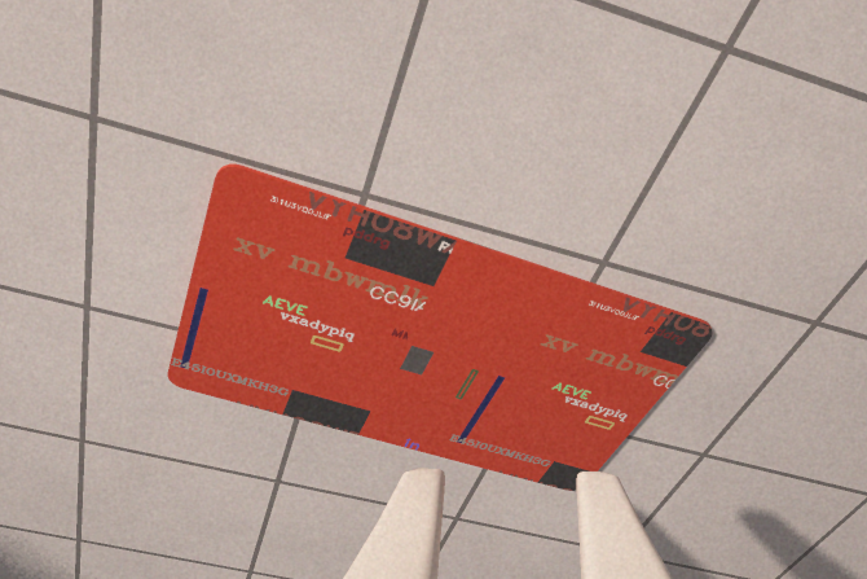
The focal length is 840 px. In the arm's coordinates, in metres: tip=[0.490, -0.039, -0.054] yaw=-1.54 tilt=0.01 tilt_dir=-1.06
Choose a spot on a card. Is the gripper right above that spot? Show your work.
Card: pixel (417, 334)
Spot straight below the gripper: (511, 341)
Gap right in the image ~ -0.017 m
Gap up in the image ~ 0.001 m
Image right, in the arm's axes = (cos(yaw), sin(yaw)) = (cos(-1.54), sin(-1.54)) = (0.031, -1.000)
Image up, in the arm's axes = (-sin(yaw), cos(yaw)) = (1.000, 0.031)
Move = gap right * image right + gap up * image up = -0.017 * (0.031, -1.000) + 0.001 * (1.000, 0.031) = (0.000, 0.017) m
Target = tip + move = (0.490, -0.039) + (0.000, 0.017) = (0.490, -0.022) m
Length of the move = sqrt(0.000**2 + 0.017**2) = 0.017 m
Lined up (within 0.02 m)? 0.017 < 0.02, so yes
